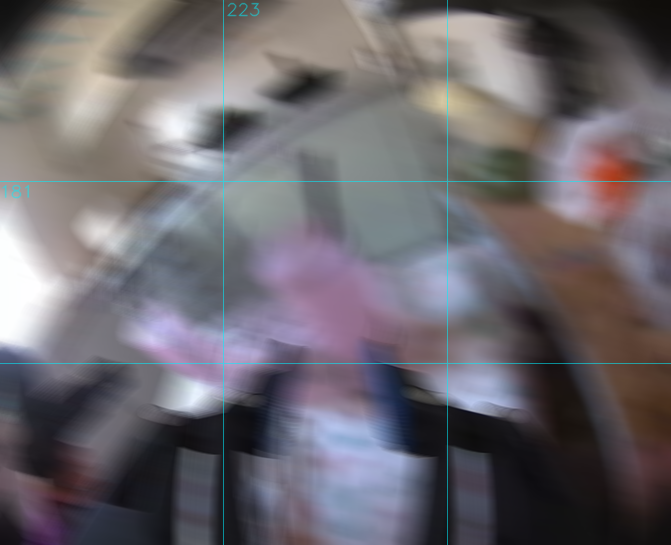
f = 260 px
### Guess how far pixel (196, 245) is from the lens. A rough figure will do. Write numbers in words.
one hundred six centimetres

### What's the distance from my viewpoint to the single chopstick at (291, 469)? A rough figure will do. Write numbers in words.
twenty-one centimetres

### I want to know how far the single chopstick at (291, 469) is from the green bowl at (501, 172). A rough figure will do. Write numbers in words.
forty-five centimetres

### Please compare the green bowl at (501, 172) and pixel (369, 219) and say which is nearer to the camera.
the green bowl at (501, 172)

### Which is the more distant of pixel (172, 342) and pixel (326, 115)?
pixel (326, 115)

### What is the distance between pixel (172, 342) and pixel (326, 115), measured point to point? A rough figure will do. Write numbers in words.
eighty-four centimetres

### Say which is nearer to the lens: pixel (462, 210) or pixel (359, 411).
pixel (359, 411)

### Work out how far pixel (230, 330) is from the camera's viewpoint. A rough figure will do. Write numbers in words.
thirty-seven centimetres

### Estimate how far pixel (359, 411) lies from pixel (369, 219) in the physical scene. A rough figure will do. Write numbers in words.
eighty-seven centimetres

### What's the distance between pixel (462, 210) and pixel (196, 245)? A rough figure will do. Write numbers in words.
one hundred nine centimetres

